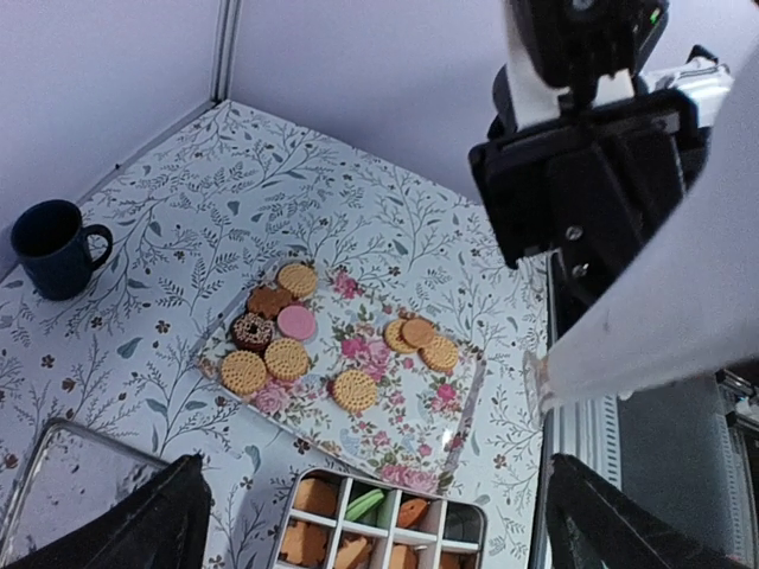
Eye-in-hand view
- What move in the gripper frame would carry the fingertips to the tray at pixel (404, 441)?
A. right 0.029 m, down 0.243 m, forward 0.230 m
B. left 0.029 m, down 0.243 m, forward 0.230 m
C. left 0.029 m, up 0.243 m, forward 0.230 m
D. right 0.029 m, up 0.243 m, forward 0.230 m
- A. right 0.029 m, down 0.243 m, forward 0.230 m
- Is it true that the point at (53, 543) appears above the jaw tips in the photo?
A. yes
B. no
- B. no
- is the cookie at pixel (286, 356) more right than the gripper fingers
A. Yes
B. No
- B. No
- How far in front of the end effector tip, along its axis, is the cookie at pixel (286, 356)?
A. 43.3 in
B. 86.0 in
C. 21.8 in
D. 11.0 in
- D. 11.0 in
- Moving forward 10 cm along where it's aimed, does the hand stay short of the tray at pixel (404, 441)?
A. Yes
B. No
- A. Yes
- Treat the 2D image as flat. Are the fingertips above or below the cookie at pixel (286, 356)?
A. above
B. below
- B. below
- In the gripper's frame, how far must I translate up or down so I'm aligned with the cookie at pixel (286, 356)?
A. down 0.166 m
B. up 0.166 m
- A. down 0.166 m
